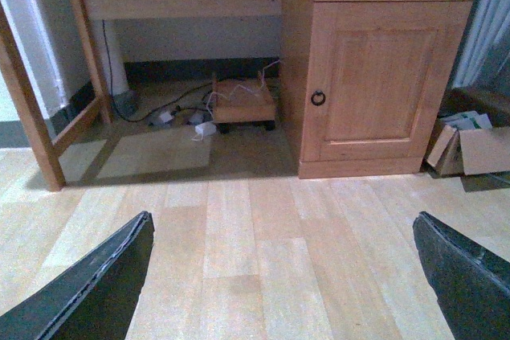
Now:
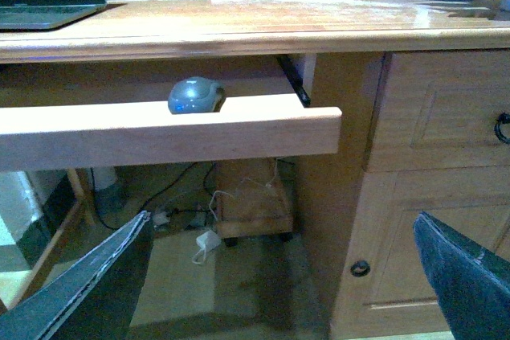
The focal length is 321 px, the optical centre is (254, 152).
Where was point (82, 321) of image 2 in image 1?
on the gripper
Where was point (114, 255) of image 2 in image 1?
on the gripper
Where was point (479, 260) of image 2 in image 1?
on the gripper
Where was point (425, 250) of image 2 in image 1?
on the gripper
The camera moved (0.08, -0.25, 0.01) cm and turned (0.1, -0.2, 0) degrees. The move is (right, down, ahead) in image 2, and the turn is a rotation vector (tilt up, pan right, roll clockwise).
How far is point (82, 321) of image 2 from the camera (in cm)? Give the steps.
Same point in image 1: it moves with the camera, so can't triangulate
Depth by eye ≈ 6.7 cm
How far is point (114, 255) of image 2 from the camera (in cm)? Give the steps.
Same point in image 1: it moves with the camera, so can't triangulate
Depth by eye ≈ 7.8 cm
